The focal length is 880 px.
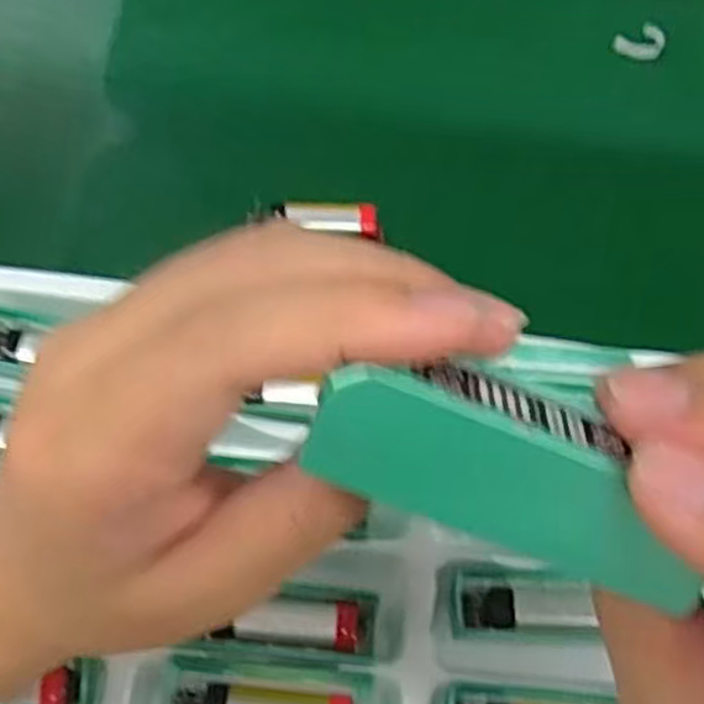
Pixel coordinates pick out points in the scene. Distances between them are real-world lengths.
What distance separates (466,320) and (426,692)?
0.728 ft

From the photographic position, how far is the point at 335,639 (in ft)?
1.097

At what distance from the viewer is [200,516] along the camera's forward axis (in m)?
0.182

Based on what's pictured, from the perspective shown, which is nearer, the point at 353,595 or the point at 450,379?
the point at 450,379

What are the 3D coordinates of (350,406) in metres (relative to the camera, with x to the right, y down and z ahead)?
(0.000, 0.010, 0.151)

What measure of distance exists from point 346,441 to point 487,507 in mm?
30

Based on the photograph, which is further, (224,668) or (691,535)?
(224,668)

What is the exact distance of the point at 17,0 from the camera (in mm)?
551

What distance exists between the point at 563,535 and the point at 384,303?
0.056 metres

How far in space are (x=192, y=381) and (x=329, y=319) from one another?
0.086 feet

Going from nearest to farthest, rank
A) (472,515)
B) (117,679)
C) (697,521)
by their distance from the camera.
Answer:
(697,521), (472,515), (117,679)

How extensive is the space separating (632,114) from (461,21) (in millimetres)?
136

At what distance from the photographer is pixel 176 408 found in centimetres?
15.1

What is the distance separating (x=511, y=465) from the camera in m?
0.156

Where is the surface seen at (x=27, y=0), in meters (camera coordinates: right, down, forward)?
(-0.201, -0.218, 0.551)

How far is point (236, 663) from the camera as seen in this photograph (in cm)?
32.8

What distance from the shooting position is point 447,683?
1.077 feet

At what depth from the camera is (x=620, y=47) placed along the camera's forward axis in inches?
21.80

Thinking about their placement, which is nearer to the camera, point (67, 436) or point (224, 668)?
point (67, 436)

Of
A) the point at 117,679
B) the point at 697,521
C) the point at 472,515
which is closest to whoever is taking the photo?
the point at 697,521

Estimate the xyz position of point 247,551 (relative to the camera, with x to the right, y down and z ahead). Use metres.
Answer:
(-0.021, 0.041, 0.177)

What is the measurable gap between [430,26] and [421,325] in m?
0.534

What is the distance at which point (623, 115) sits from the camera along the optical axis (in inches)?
23.84
